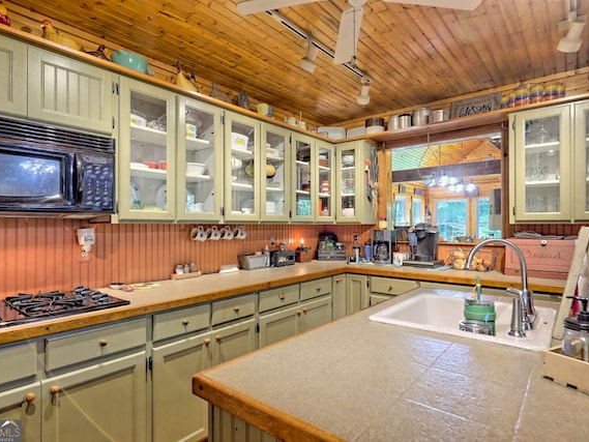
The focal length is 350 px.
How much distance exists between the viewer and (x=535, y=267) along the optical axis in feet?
9.00

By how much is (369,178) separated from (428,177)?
73.1 inches

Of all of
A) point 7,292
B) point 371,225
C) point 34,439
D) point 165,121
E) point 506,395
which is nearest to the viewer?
point 506,395

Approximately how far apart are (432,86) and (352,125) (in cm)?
114

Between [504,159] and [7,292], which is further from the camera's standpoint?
[504,159]

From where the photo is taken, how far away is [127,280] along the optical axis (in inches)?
94.1

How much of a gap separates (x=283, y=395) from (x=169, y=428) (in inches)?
58.1

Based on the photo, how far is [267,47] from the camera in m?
2.54

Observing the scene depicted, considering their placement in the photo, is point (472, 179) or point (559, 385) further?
point (472, 179)

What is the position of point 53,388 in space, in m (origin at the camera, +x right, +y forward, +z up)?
(-1.05, 1.48, -0.73)

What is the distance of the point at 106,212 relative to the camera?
1.95 m

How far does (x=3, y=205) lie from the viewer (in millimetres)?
1577

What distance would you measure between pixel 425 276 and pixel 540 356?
190 centimetres

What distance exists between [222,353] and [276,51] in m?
2.19

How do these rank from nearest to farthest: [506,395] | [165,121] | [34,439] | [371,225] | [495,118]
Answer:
1. [506,395]
2. [34,439]
3. [165,121]
4. [495,118]
5. [371,225]

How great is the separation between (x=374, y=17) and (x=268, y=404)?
2.28m

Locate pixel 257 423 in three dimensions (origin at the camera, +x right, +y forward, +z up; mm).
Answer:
(-83, 763, -450)

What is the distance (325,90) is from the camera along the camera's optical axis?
3332 millimetres

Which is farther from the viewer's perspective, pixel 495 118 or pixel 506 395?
pixel 495 118

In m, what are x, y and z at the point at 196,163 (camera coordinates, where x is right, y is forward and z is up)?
(-0.74, 2.58, 0.44)

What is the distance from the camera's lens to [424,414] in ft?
2.44

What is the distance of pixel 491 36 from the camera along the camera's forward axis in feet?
8.01

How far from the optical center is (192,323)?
202 centimetres
